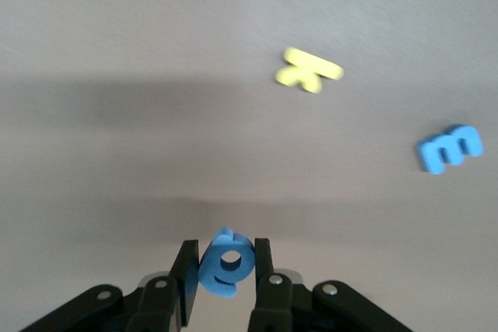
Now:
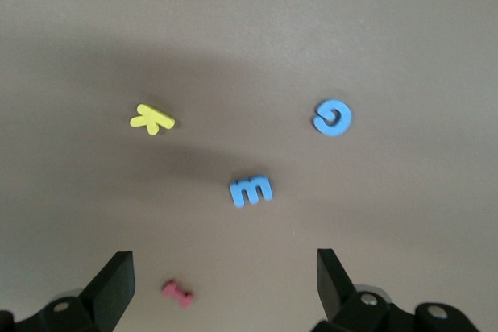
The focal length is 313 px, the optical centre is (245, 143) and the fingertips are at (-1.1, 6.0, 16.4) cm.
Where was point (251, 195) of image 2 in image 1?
[452, 153]
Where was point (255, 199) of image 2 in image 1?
[458, 157]
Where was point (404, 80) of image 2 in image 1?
out of view
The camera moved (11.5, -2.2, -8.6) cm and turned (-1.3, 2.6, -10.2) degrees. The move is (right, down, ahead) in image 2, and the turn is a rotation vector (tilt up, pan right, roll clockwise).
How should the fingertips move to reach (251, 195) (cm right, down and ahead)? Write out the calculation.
In image 1: (452, 153)
Lens distortion: small
Corrected for the turn = (452, 153) rotated by (1.3, -2.6, 10.2) degrees = (428, 180)
Parallax in x = 428 - 251 = 177 px
Pixels from centre = 428 - 245 = 183 px
Depth = (focal length * move right - pixels from centre * move ahead) / parallax = (313 * 11.5 - 183 * (-8.6)) / 177 = (3599.5 - (-1573.8)) / 177 = 5173.3 / 177 = 29.2 cm
Right of the camera = (x - centre x) * depth / focal length = (251 - 245) * 29.2 / 313 = 0.6 cm
Down from the camera = (y - centre y) * depth / focal length = (195 - 143) * 29.2 / 313 = 4.9 cm
Offset = (right, down, depth) - fingertips = (0.6, 4.9, 29.2) - (-1.1, 6.0, 16.4) = (1.7, -1.1, 12.8) cm
Between the fingers? no
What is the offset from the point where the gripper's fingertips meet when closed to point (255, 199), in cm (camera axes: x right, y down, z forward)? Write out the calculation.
In image 1: (458, 157)
Lens distortion: small
Corrected for the turn = (458, 157) rotated by (1.3, -2.6, 10.2) degrees = (433, 185)
Parallax in x = 433 - 255 = 178 px
Pixels from centre = 433 - 245 = 188 px
Depth = (focal length * move right - pixels from centre * move ahead) / parallax = (313 * 11.5 - 188 * (-8.6)) / 178 = (3599.5 - (-1616.8)) / 178 = 5216.3 / 178 = 29.3 cm
Right of the camera = (x - centre x) * depth / focal length = (255 - 245) * 29.3 / 313 = 0.9 cm
Down from the camera = (y - centre y) * depth / focal length = (199 - 143) * 29.3 / 313 = 5.2 cm
Offset = (right, down, depth) - fingertips = (0.9, 5.2, 29.3) - (-1.1, 6.0, 16.4) = (2.0, -0.8, 12.9) cm
Between the fingers? no
